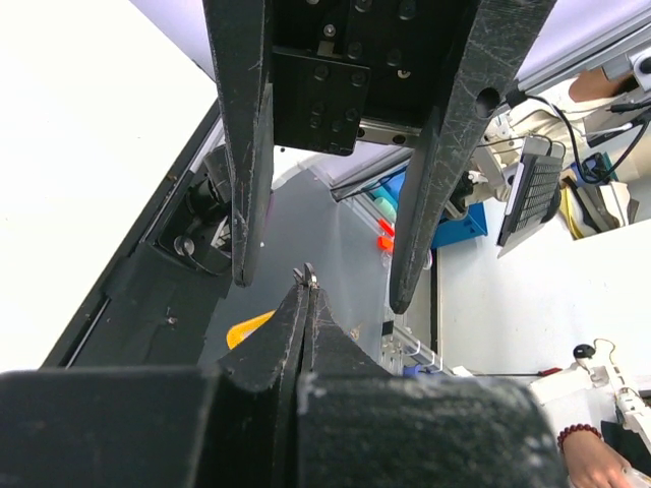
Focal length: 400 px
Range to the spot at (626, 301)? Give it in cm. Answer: 198.7 centimetres
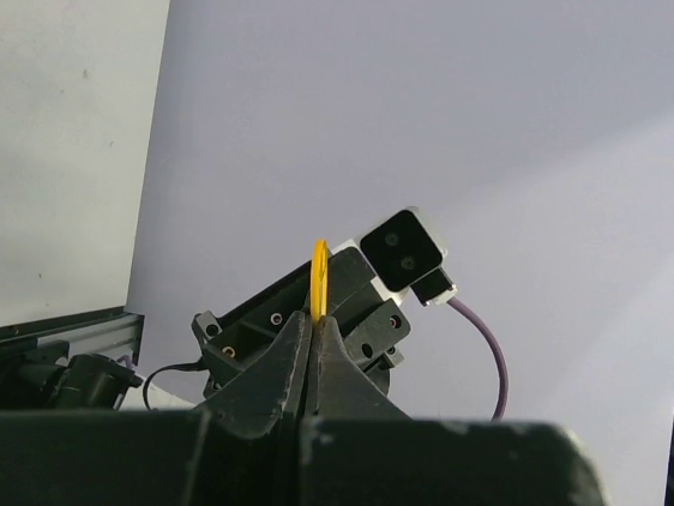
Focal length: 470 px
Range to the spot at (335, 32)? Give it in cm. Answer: 80.5 centimetres
